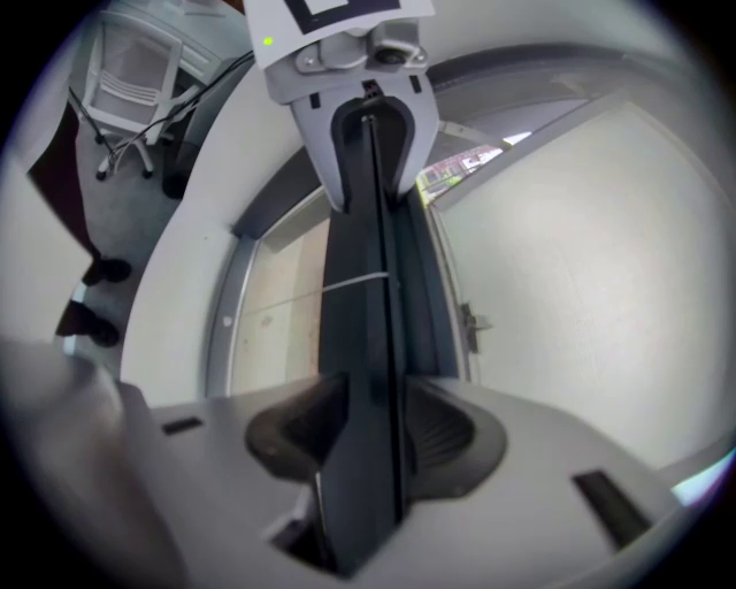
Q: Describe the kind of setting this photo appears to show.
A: an indoor office or workspace
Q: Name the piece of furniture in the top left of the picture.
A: a light grey office chair
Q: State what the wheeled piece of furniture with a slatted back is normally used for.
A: It is normally used for sitting on, such as at a desk.
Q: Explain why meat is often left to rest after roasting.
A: Resting lets the juices settle back through the meat so it stays moist when cut.
Q: camera distance: the point at (406, 335) less than the point at (499, 274)?
A: yes
Q: depth of the bar at (365, 289)
A rough figure will do. Reply in plain English.
A: It's 0.14 metres away.
